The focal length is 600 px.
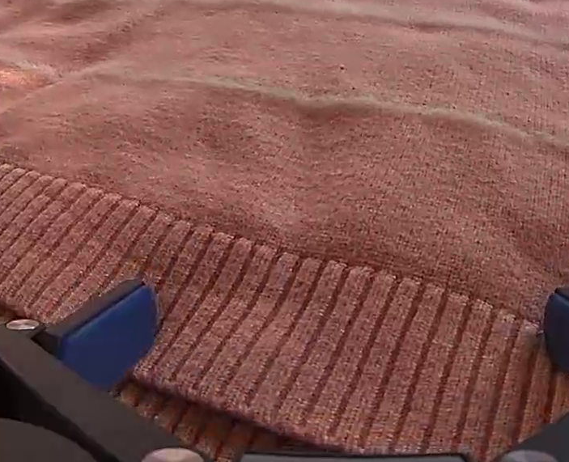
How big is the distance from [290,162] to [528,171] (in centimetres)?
8.1

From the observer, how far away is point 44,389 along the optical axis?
7.6 centimetres

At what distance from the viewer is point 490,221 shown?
0.174m

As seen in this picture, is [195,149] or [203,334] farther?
[195,149]

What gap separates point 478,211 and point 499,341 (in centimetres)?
4.8

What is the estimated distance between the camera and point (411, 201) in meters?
0.183

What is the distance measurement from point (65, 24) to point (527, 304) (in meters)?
0.302

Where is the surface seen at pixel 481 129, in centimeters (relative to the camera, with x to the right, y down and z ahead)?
(7.1, -3.6, 20.7)

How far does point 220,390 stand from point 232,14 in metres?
0.225

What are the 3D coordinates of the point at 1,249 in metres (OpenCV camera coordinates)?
(-0.089, 0.008, 0.175)

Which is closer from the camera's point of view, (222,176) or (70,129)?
(222,176)

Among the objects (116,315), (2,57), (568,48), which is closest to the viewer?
(116,315)

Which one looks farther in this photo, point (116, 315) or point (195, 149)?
point (195, 149)

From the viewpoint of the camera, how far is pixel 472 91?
229 mm

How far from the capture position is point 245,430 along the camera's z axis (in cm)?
13.5

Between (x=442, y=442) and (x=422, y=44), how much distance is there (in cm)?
19.5

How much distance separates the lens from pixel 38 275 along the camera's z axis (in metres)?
0.167

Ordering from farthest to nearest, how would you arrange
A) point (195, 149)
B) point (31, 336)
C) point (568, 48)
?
point (568, 48)
point (195, 149)
point (31, 336)

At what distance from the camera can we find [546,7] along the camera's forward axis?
29.8cm

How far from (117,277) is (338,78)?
129 mm

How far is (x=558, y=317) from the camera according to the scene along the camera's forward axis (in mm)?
129

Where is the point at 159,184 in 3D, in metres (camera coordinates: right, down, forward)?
(-0.042, -0.015, 0.197)

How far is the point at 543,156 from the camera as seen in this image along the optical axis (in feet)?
0.637
